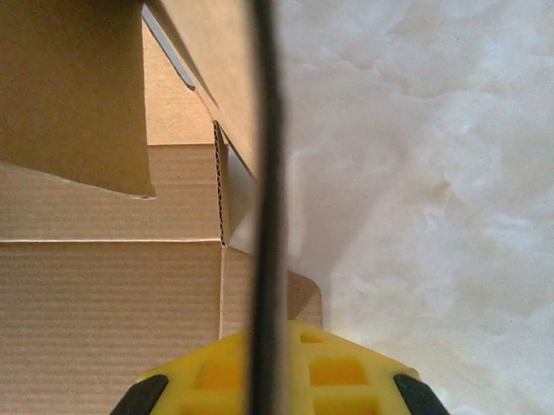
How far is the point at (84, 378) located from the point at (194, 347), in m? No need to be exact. Approx. 0.06 m
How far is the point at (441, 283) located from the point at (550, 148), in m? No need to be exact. Approx. 0.08 m
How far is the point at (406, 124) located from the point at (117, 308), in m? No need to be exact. Approx. 0.17 m
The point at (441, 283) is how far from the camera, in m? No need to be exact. Approx. 0.14 m
